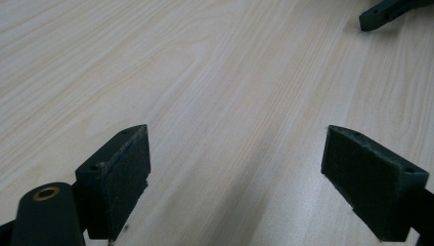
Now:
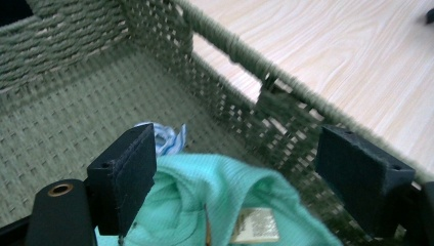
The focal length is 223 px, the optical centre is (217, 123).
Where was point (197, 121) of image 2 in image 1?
out of view
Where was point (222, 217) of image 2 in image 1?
out of view
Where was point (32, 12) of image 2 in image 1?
out of view
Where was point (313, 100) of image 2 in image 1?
moved
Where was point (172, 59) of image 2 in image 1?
out of view
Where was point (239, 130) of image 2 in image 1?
out of view
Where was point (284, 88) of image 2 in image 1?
out of view
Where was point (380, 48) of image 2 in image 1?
[257, 28]
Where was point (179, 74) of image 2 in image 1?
out of view
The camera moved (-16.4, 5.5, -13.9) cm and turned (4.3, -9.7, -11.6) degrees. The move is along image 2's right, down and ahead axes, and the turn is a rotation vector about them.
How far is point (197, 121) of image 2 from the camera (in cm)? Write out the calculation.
In image 1: out of view, so can't triangulate
Depth by eye ≈ 25.0 cm
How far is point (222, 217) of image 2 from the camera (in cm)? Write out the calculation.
In image 1: out of view, so can't triangulate
Depth by eye ≈ 15.8 cm
